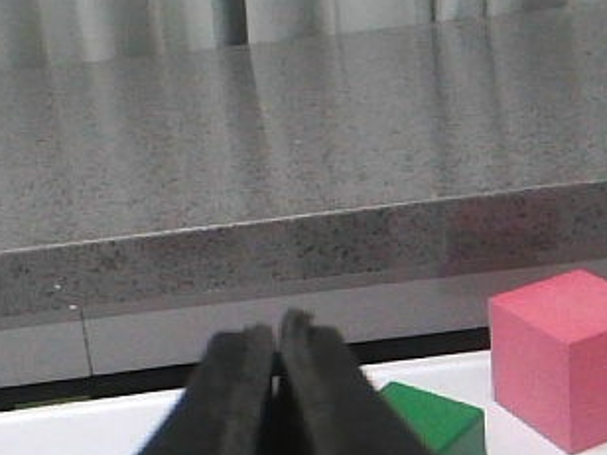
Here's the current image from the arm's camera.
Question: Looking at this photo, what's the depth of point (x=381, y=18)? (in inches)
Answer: 45.1 inches

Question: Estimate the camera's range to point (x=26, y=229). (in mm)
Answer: 572 millimetres

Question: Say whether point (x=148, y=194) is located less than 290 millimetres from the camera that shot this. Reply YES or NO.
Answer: NO

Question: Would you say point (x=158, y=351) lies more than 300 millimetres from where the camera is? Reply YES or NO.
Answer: YES

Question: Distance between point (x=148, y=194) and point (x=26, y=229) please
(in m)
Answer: 0.079 metres

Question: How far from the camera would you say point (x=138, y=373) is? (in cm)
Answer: 57.3 centimetres

